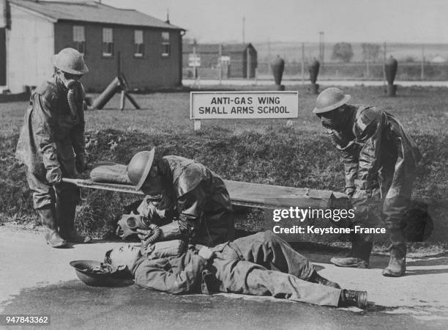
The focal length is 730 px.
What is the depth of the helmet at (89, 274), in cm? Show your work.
Endpoints: (70, 262), (111, 284)
Real span ≈ 40.2 cm
Span in pixels = sqrt((111 - 70)^2 + (284 - 262)^2) = 47 px
Depth = focal length * real span / span in pixels = 730 * 40.2 / 47 = 624.4 cm
